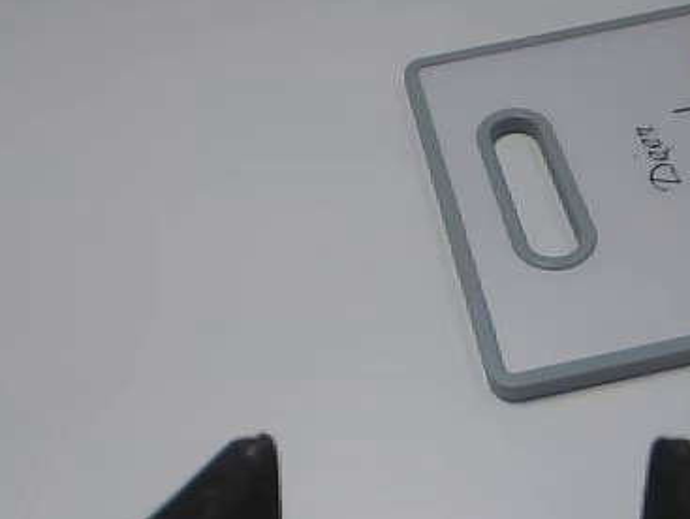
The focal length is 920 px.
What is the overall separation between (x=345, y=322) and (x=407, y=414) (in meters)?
0.057

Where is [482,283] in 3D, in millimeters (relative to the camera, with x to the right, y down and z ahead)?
(62, 11, 416)

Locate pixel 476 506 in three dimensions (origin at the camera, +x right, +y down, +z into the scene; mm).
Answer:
(51, 96, 355)

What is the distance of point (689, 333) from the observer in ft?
1.252

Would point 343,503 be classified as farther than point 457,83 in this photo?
No

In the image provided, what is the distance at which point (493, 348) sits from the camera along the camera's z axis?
0.393 m

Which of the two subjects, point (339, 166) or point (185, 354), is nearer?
point (185, 354)

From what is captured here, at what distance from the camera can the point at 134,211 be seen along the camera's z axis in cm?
48.8

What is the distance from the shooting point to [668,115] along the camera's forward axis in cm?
46.5

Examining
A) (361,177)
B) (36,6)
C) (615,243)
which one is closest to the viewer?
(615,243)

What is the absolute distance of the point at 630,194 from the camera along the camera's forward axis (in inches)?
17.16

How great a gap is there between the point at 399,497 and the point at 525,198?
16.6cm

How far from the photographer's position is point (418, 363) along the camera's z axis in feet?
1.317

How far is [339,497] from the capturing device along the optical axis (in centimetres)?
36.8

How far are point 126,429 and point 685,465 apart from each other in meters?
0.330

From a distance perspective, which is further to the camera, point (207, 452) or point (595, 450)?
point (207, 452)

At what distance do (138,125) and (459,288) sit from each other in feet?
0.715

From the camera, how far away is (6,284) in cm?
46.9

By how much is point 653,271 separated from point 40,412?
27.6 cm

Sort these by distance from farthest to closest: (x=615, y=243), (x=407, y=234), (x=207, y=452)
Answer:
(x=407, y=234), (x=615, y=243), (x=207, y=452)

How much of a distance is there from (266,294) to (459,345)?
0.317 ft

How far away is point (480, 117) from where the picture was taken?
48.7cm

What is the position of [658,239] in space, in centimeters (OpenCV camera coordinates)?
(14.5, -0.9, 41.6)
